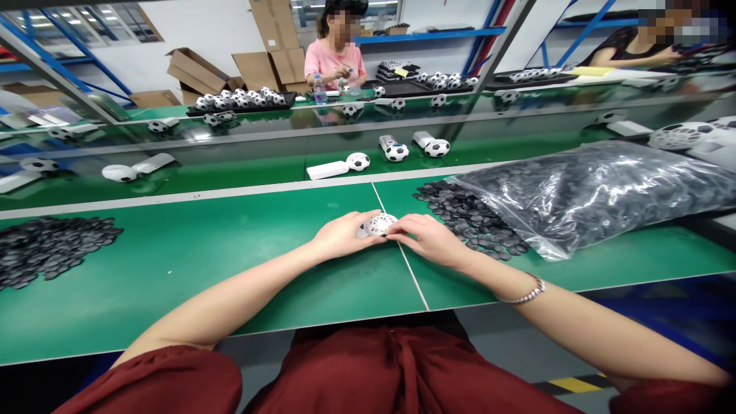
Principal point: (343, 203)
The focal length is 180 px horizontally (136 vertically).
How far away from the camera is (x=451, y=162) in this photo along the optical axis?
1.712 feet

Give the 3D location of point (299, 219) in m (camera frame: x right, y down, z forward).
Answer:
(-0.093, 0.044, 0.379)

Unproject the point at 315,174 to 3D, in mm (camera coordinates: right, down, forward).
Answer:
(-74, -105, 470)

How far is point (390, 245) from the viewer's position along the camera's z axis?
12.77 inches

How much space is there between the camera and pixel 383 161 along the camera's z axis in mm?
582

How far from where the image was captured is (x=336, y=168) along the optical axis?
483 millimetres

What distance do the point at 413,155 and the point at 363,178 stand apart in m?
0.259

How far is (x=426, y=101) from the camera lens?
84.8cm

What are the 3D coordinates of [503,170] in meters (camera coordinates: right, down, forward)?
(0.341, -0.096, 0.382)

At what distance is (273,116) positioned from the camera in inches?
39.78

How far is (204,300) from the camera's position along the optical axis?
19.9cm

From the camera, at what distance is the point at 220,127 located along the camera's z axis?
2.708 feet

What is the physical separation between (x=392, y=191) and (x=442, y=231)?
0.701 ft

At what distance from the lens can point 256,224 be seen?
1.234 ft
